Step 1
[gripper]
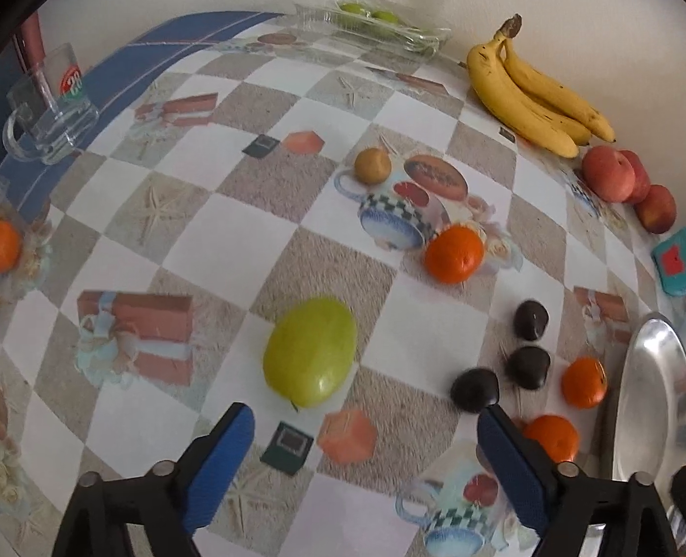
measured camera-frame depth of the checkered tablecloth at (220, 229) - 17.8 cm
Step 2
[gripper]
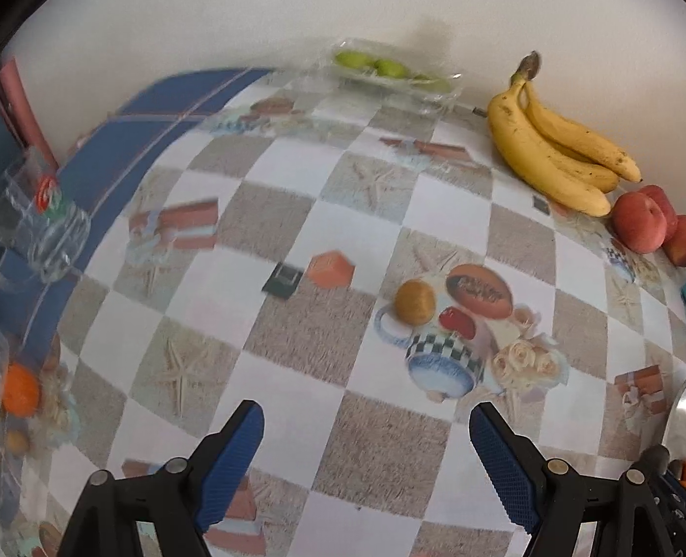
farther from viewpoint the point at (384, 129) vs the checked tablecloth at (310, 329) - the point at (384, 129)
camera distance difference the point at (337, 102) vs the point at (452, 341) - 13.6 cm
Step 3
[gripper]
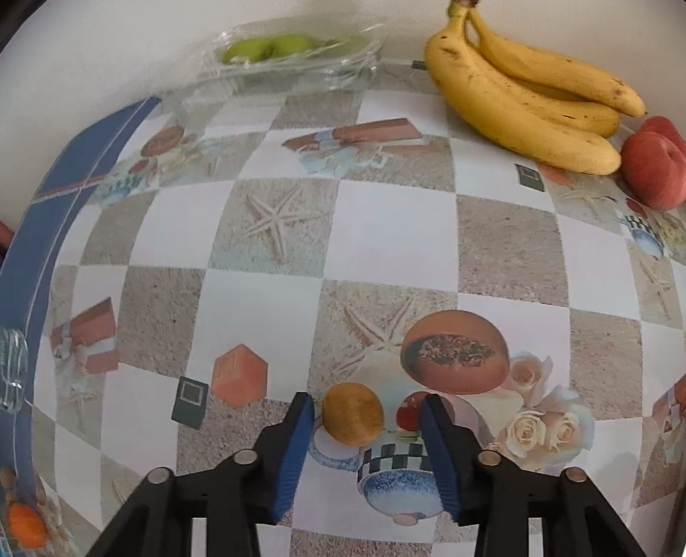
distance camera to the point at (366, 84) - 23.2 cm
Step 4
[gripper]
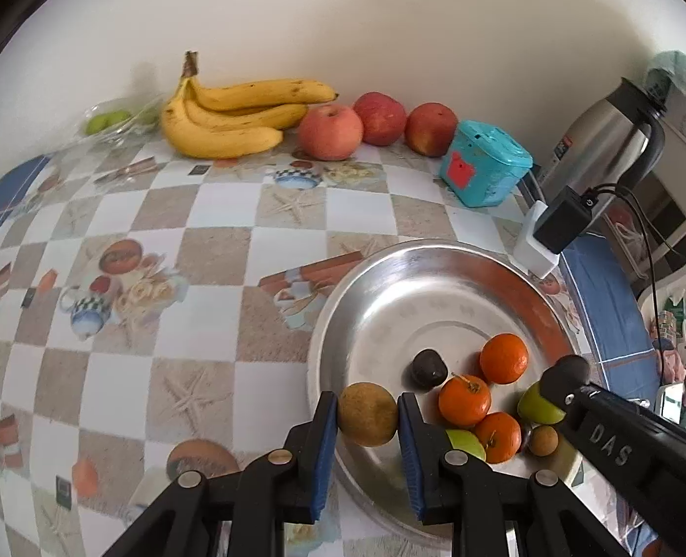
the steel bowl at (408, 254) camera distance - 23.4 cm
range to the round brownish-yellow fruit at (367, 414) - 9.9 cm
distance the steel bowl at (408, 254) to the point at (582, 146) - 34.6 cm
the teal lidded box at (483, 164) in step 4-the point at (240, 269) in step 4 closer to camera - the point at (240, 269) in step 4
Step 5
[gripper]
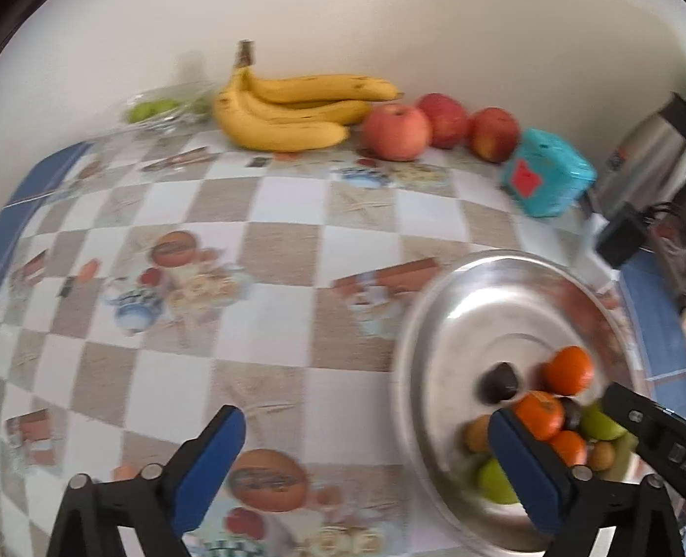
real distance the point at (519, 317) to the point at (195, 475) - 25.0 cm
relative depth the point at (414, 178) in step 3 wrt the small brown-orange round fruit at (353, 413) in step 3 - 6.8 cm
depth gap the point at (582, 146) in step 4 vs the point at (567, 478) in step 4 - 16.4 cm
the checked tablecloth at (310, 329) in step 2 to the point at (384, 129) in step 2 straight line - 22.4 cm
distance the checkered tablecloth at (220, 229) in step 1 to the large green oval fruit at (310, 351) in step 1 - 10.5 cm
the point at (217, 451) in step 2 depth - 6.7 cm
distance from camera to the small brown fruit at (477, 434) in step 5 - 15.7 cm
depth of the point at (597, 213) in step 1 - 24.9 cm
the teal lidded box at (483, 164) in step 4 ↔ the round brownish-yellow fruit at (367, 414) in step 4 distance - 29.3 cm
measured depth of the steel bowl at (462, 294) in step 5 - 21.4 cm
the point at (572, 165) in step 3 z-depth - 16.0 cm
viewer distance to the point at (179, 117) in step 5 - 29.7 cm
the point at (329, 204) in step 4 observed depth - 29.5 cm
